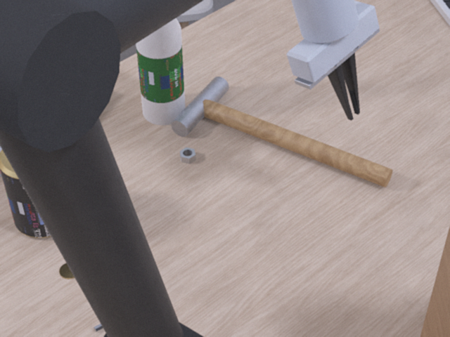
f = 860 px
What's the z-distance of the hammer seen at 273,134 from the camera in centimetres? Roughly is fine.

114 centimetres

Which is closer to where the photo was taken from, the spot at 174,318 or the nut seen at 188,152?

the spot at 174,318

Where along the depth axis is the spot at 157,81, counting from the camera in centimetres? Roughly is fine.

113 centimetres

